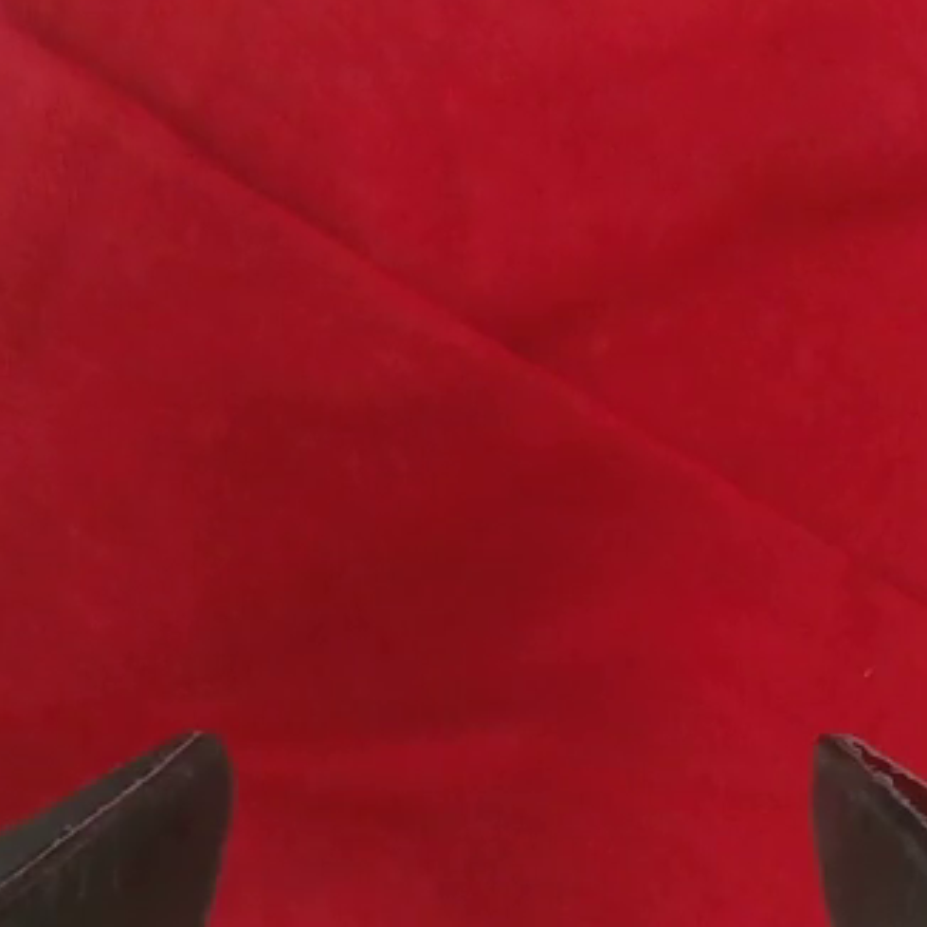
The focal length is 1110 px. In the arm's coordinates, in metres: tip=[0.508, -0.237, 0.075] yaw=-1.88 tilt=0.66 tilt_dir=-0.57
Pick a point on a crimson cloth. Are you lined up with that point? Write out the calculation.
Crimson cloth: pixel (516, 351)
Spot straight below the gripper: (465, 645)
Offset right in the picture ≈ 0.010 m
Offset up in the picture ≈ 0.052 m
Picture right, in the arm's axes = (cos(yaw), sin(yaw)) = (cos(-1.88), sin(-1.88)) = (-0.304, -0.953)
Picture up, in the arm's axes = (-sin(yaw), cos(yaw)) = (0.953, -0.304)
Move = offset right × picture right + offset up × picture up = 0.010 × (-0.304, -0.953) + 0.052 × (0.953, -0.304) = (0.047, -0.025) m
Target = tip + move = (0.508, -0.237) + (0.047, -0.025) = (0.555, -0.262) m
Distance to move = √(0.047² + (-0.025)²) = 0.053 m
Lined up (within 0.02 m)? 0.053 ≥ 0.02, so no
